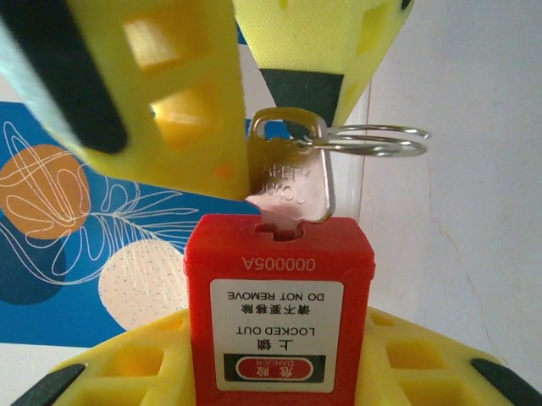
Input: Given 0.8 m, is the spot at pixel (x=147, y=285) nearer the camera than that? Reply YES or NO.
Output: YES.
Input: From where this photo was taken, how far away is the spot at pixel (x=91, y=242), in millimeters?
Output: About 571 mm.
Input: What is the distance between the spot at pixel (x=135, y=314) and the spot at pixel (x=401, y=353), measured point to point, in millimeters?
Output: About 597 mm.
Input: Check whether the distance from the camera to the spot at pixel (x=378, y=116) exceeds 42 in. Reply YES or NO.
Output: NO.
